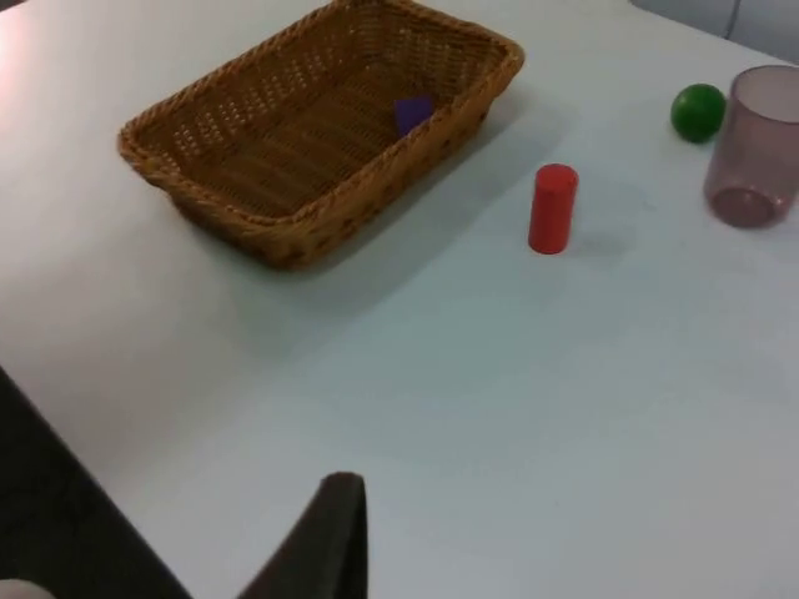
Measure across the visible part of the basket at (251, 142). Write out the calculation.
Real size ≈ 29.0 cm
Opposite edges: (186, 216), (472, 22)
Size in pixels = √((472 − 186)² + (216 − 22)²) = 346 px
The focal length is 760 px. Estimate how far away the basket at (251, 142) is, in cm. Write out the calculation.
Depth = focal length × real size ÷ size in pixels = 760 × 29.0 ÷ 346 = 63.7 cm
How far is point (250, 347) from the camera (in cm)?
51.1
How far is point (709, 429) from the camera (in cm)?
44.9
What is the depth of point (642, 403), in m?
0.46
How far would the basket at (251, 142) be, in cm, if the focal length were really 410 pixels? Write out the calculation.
Depth = focal length × real size ÷ size in pixels = 410 × 29.0 ÷ 346 = 34.4 cm
